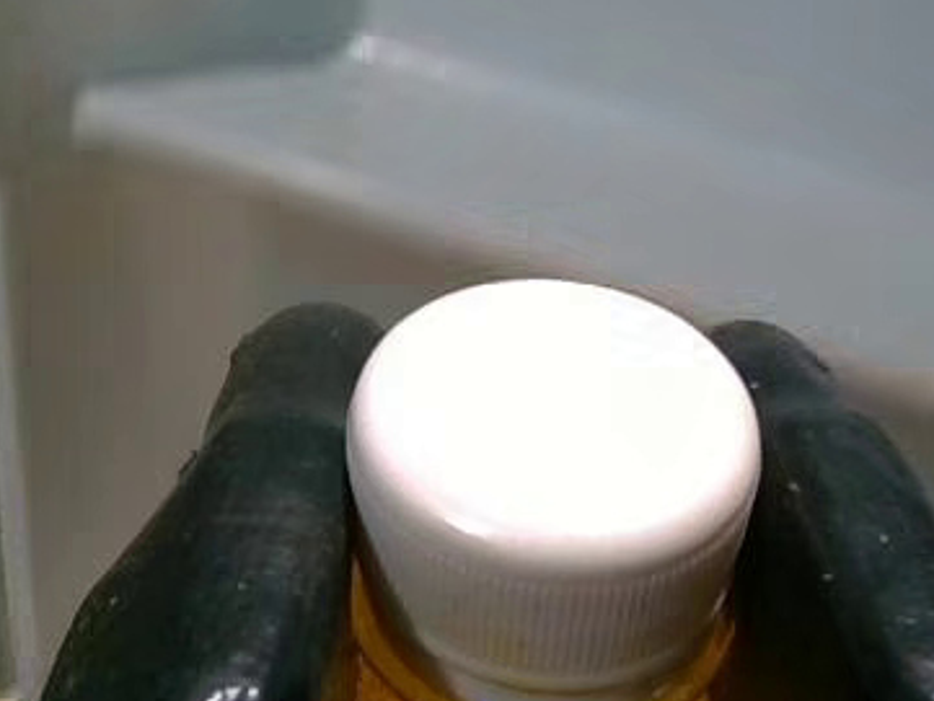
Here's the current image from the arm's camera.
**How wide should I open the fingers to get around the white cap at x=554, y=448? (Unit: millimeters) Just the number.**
26

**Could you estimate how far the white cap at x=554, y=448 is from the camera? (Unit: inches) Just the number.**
2.7

